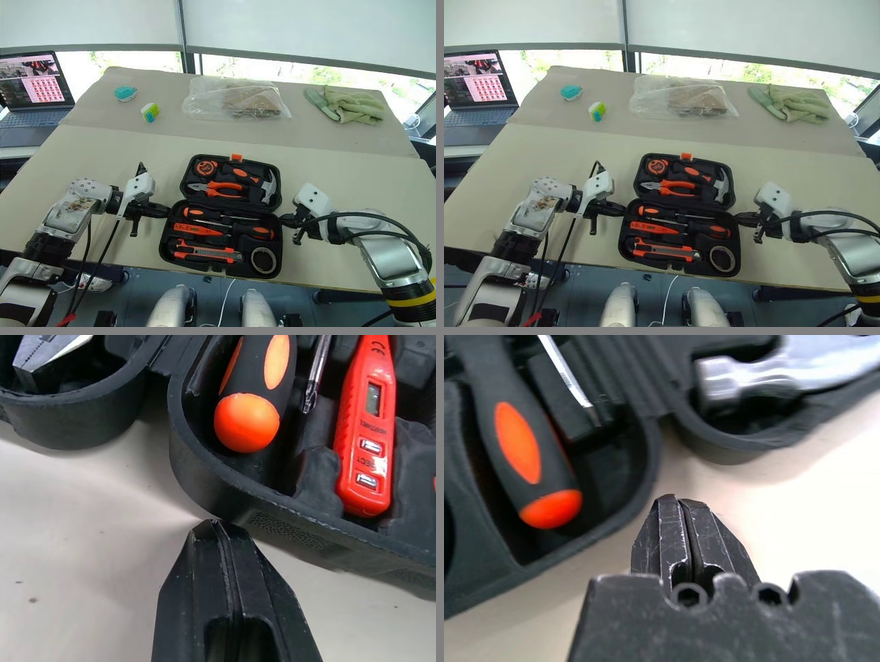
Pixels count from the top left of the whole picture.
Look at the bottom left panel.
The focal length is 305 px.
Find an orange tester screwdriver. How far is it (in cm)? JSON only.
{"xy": [363, 421], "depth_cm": 9.9}
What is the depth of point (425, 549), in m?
0.08
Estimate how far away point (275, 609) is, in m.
0.06
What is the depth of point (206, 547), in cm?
7.5
